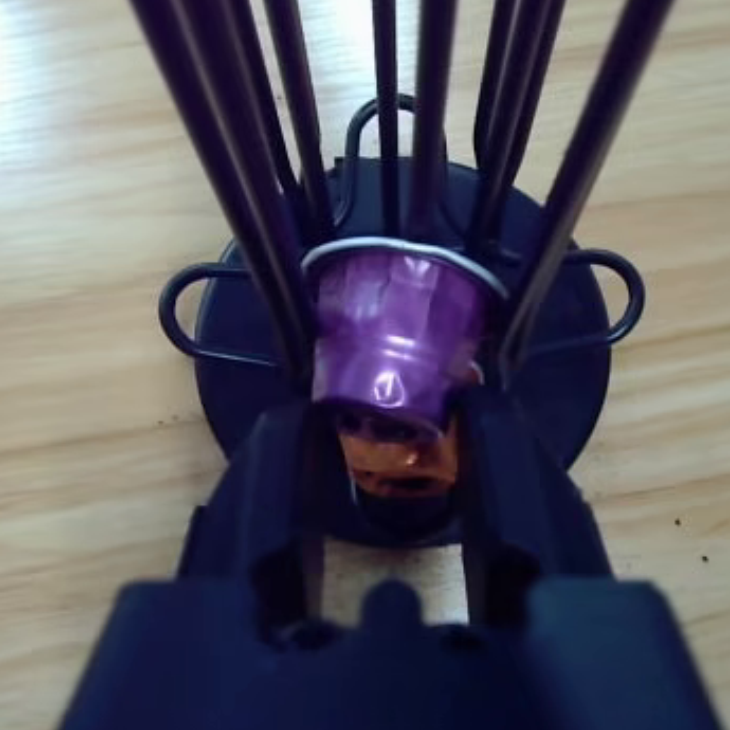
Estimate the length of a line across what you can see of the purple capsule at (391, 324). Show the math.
Actual size ≈ 2.9 cm
Edges: (366, 411), (415, 245)
Size in the image = sqrt((415 - 366)^2 + (411 - 245)^2) = 173 px
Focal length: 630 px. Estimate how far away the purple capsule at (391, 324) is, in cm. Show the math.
Depth = focal length * actual size / size in the image = 630 * 2.9 / 173 = 10.6 cm
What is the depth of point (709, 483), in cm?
16.8
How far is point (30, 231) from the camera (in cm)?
18.3
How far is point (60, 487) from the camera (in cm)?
16.5
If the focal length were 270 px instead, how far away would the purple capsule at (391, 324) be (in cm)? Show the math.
Depth = focal length * actual size / size in the image = 270 * 2.9 / 173 = 4.5 cm
